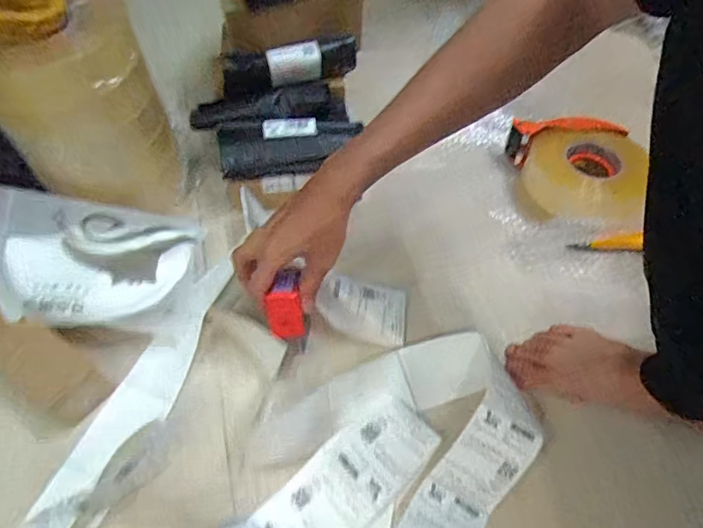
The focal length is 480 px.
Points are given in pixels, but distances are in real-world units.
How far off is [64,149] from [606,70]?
0.746 metres

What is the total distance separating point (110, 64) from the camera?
1.715ft

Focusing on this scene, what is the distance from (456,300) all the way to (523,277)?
0.105 metres

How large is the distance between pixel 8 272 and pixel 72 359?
12.3 centimetres

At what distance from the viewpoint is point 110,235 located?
599mm

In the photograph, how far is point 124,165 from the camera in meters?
0.613

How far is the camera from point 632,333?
0.628 m

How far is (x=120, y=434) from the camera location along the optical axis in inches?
21.66

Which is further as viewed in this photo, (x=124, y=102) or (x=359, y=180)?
(x=124, y=102)

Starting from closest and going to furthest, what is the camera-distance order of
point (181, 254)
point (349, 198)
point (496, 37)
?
point (496, 37)
point (349, 198)
point (181, 254)

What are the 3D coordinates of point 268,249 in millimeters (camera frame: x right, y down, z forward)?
(-86, -15, 499)

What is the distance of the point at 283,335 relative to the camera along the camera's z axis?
0.539 m

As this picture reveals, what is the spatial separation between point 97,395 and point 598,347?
60.0cm

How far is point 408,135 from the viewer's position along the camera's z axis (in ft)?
1.462

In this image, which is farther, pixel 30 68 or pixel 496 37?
pixel 30 68

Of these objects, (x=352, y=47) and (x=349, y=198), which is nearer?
(x=349, y=198)

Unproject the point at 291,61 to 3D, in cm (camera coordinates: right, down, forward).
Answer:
(-8.8, -29.8, 71.1)

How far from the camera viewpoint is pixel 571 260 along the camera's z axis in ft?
2.217

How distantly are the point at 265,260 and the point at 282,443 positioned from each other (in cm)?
20.3

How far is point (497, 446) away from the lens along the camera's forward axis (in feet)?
1.608

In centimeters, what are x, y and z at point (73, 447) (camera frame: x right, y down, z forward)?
(-31.2, 20.5, 54.2)

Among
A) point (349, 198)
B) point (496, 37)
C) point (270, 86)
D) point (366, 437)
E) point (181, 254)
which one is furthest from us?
point (270, 86)

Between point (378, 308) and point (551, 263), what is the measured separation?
0.257m
